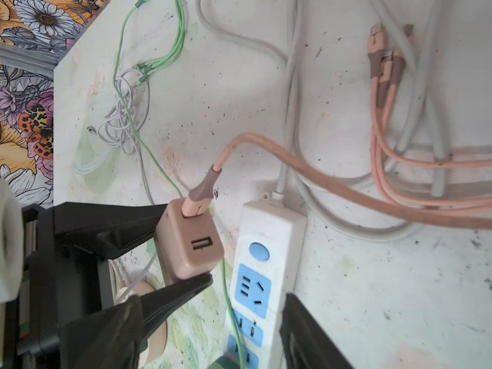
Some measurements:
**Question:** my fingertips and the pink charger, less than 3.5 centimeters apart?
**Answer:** No.

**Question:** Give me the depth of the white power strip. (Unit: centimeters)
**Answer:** Maybe 21.5 centimeters.

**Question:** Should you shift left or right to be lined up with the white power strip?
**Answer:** I'd say right.

